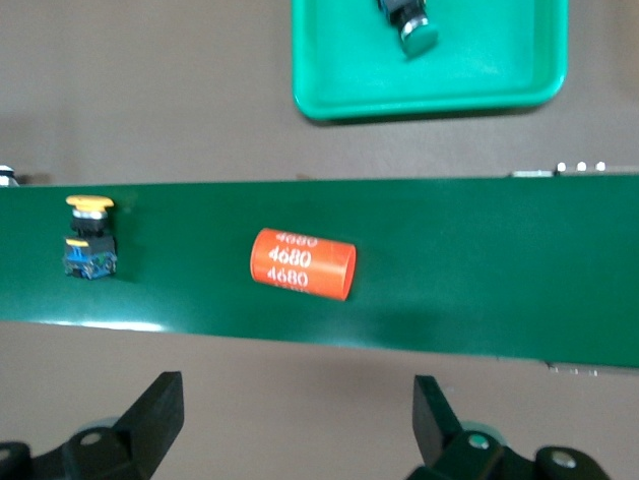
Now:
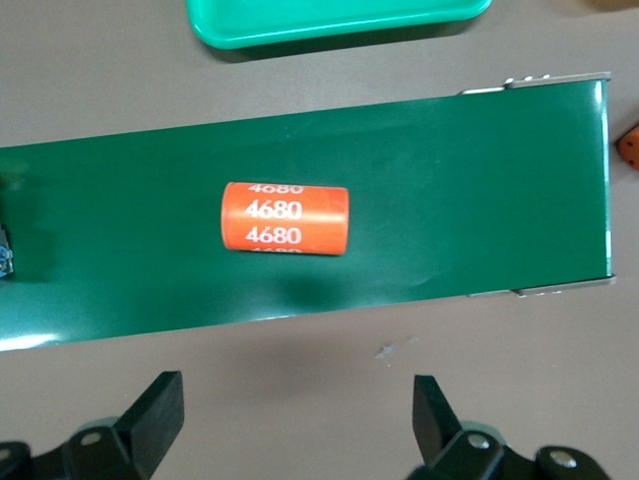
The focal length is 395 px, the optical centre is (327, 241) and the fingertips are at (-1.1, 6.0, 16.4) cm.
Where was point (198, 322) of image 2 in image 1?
[229, 333]
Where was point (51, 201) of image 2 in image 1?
[146, 224]
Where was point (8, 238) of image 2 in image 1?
[115, 247]
